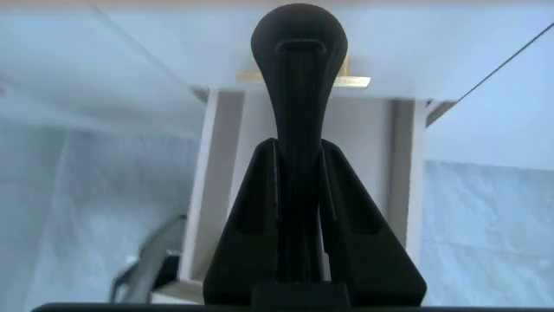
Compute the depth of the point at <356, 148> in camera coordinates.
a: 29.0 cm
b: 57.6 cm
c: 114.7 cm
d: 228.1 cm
b
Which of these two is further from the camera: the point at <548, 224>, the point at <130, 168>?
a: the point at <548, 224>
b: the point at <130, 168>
b
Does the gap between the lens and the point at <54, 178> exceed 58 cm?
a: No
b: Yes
b
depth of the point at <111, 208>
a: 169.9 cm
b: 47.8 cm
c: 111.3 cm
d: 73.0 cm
c
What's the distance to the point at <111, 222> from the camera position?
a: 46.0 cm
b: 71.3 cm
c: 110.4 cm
c
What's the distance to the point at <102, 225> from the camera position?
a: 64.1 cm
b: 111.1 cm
b
